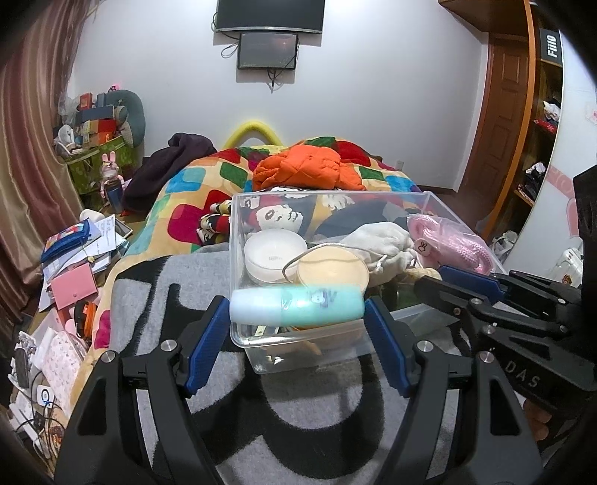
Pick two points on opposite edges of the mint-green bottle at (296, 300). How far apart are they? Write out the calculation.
True size ≈ 2.1 cm
Endpoints: (296, 285), (297, 326)
Size in the image = √((297 − 296)² + (326 − 285)²) = 41 px
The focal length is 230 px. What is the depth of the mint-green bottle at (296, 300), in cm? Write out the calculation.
Depth = focal length × true size ÷ size in the image = 230 × 2.1 ÷ 41 = 11.8 cm
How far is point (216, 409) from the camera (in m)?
0.13
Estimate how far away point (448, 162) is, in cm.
194.2
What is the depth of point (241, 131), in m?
1.51
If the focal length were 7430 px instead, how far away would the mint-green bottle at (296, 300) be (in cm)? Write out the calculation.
Depth = focal length × true size ÷ size in the image = 7430 × 2.1 ÷ 41 = 380.6 cm
